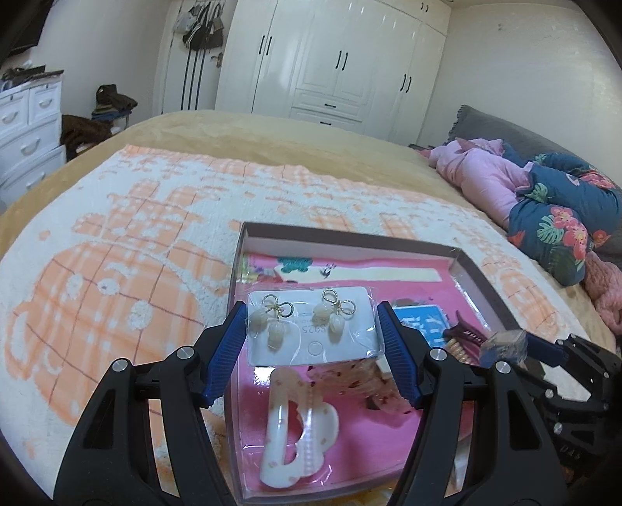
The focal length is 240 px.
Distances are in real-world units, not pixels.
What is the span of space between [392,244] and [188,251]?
0.762 feet

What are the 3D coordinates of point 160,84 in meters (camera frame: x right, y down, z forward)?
(-1.899, -2.070, 2.049)

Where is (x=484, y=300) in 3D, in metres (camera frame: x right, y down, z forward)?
(0.231, 0.069, 0.251)

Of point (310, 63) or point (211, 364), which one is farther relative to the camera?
point (310, 63)

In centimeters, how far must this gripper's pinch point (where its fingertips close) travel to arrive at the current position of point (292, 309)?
2.0

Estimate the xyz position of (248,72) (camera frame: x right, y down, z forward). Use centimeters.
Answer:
(-62.5, -175.6, 188.0)

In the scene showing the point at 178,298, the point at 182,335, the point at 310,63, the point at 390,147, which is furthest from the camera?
the point at 310,63

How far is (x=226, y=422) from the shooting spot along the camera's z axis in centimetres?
8.9

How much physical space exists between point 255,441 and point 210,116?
1296mm

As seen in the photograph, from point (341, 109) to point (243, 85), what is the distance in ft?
3.500

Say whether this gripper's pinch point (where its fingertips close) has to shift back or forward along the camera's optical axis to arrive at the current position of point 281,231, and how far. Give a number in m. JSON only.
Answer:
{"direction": "forward", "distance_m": 0.113}

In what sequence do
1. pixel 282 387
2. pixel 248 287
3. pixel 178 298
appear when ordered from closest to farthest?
pixel 282 387
pixel 178 298
pixel 248 287

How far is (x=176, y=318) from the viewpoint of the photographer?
0.535ft

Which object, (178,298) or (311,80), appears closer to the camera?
(178,298)

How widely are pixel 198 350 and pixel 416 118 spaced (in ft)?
10.228

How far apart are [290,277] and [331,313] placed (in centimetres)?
12.5

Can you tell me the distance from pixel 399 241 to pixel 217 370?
25.6 centimetres

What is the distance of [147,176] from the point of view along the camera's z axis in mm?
338

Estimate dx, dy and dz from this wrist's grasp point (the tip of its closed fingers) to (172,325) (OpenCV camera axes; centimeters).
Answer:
(-10.7, 2.6, 2.6)

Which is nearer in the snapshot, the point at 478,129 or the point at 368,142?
the point at 368,142

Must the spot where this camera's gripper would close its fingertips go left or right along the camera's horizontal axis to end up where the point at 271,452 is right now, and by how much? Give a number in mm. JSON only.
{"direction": "left", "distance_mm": 20}

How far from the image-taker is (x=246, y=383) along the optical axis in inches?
5.54

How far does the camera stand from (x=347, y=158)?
0.746 metres

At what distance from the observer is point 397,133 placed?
2502mm

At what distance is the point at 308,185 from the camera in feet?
1.407

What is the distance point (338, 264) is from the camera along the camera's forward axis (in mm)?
267

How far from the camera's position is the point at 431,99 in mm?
2234
